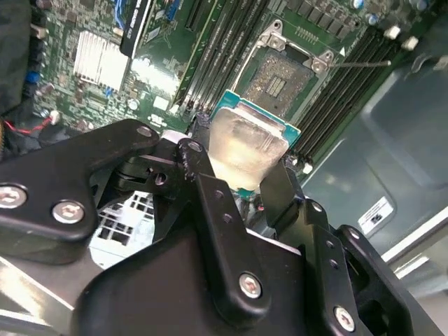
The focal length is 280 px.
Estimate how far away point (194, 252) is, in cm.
7.1
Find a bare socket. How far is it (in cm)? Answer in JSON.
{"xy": [280, 82], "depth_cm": 26.6}
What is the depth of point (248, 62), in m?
0.26
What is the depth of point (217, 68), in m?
0.26
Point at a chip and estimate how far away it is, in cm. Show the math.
Location: (246, 146)
Edges: (209, 126), (274, 164)
Span in pixels = sqrt((274 - 209)^2 + (164 - 126)^2) = 75 px
True span: about 4.1 cm
Depth = focal length * true span / span in pixels = 280 * 4.1 / 75 = 15.3 cm
